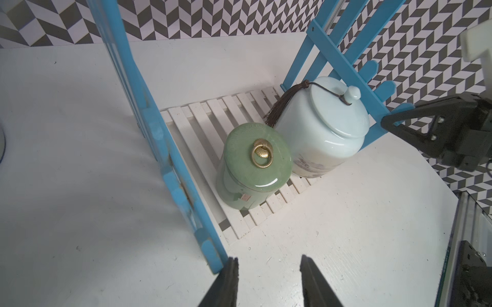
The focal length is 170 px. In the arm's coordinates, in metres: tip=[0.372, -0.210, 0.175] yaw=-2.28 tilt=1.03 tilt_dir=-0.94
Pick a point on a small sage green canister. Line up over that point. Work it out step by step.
Small sage green canister: pixel (252, 176)
Where the gripper would land: (219, 266)
Gap right in the image ≈ 0.013 m
Gap up in the image ≈ 0.080 m
Image right, in the arm's axes = (cos(yaw), sin(yaw)) = (cos(-2.28), sin(-2.28)) = (-0.651, -0.759)
Image up, in the arm's axes = (-sin(yaw), cos(yaw)) = (0.759, -0.651)
Move = gap right × image right + gap up × image up = 0.013 × (-0.651, -0.759) + 0.080 × (0.759, -0.651) = (0.052, -0.062) m
Target = tip + move = (0.372, -0.210) + (0.052, -0.062) = (0.424, -0.272) m
Length of the move = √(0.052² + (-0.062)²) = 0.081 m
Lined up before the move (within 0.02 m)? 0.081 ≥ 0.02, so no
